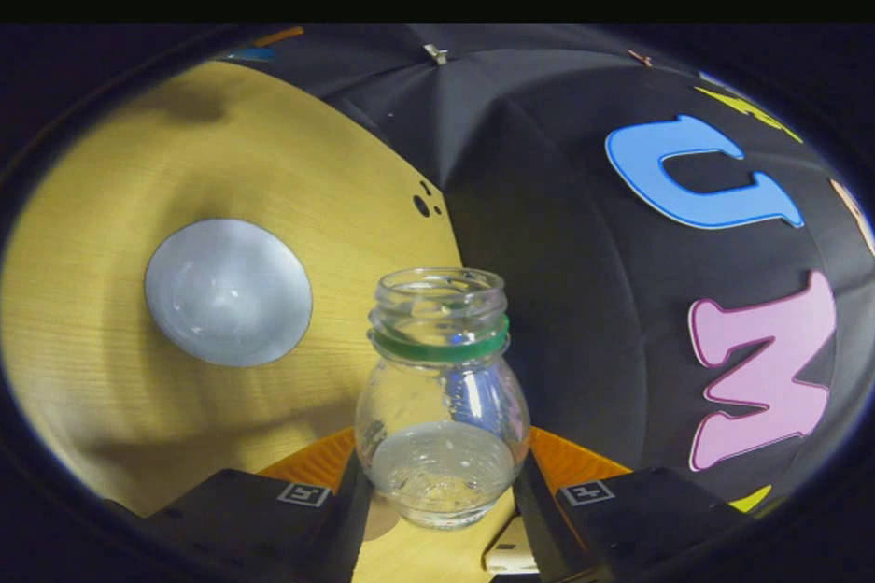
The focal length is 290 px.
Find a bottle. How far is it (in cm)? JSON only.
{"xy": [442, 428], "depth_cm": 8.7}
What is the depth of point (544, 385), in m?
0.432
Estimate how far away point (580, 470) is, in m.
0.086
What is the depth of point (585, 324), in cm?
38.6
